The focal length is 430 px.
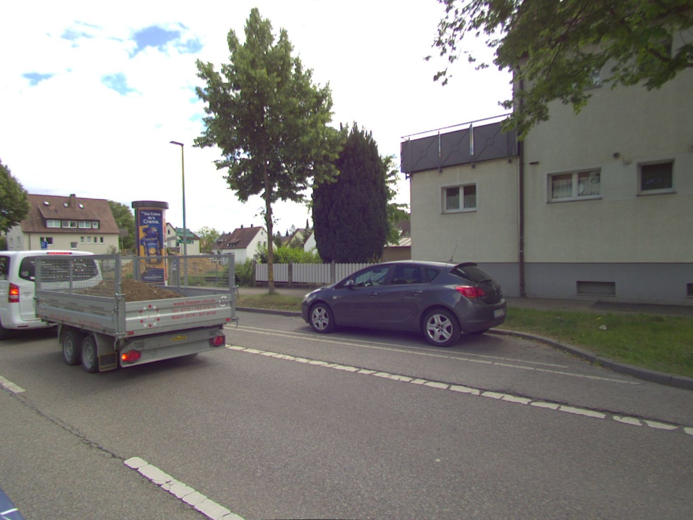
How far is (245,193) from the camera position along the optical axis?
15484 millimetres

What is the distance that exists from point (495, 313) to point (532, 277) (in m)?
6.08

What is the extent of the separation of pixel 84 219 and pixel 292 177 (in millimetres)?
68605

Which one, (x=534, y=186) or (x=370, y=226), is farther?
(x=370, y=226)

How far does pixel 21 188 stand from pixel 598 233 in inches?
1796

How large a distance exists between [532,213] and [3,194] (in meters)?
40.4

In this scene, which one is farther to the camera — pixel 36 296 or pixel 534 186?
pixel 534 186

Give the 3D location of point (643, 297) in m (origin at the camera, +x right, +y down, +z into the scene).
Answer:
(7.37, 0.91, 11.33)

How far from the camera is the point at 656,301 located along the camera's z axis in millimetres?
11126

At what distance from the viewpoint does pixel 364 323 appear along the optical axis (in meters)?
8.45

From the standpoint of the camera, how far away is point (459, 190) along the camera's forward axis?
46.6 feet

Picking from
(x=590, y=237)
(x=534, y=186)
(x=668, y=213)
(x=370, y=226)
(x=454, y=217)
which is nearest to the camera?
(x=668, y=213)

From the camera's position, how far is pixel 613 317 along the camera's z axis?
28.3 ft

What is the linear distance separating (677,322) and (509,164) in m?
6.46

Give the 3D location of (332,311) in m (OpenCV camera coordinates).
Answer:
(-0.30, 1.03, 8.88)

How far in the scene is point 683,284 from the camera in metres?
10.9

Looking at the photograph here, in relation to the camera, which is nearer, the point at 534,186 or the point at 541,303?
the point at 541,303

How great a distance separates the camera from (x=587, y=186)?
40.1ft

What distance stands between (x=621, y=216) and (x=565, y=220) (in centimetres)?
126

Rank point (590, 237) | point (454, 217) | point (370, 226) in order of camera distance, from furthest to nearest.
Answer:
point (370, 226), point (454, 217), point (590, 237)

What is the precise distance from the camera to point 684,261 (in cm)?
1083

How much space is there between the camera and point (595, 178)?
12.1 m

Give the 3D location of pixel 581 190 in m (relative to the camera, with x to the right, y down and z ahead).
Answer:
(6.40, -1.87, 12.31)
